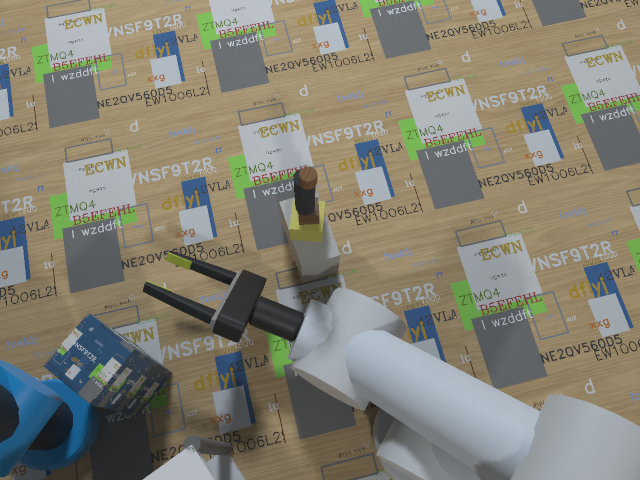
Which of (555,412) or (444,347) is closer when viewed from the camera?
(555,412)

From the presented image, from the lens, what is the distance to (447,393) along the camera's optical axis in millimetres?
671

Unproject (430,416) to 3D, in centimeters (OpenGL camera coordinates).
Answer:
(11.6, -18.5, -67.3)

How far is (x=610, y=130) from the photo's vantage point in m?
1.031

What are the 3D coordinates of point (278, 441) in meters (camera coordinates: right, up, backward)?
(-0.056, -0.273, -0.872)

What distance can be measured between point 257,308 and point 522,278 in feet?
1.314

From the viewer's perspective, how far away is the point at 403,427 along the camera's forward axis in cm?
74.8

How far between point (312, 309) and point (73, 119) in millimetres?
522

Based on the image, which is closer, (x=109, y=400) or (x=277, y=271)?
(x=109, y=400)

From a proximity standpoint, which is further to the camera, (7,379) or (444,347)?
(444,347)

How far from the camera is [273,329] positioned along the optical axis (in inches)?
32.52

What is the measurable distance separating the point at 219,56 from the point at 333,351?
555 mm

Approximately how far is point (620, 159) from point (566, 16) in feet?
0.904

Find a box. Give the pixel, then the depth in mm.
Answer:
(107,368), 702 mm

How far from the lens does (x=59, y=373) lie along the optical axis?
0.700 metres

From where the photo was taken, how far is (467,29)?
3.584ft

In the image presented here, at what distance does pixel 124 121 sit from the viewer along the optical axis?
3.377ft

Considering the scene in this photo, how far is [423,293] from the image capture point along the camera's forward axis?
37.05 inches
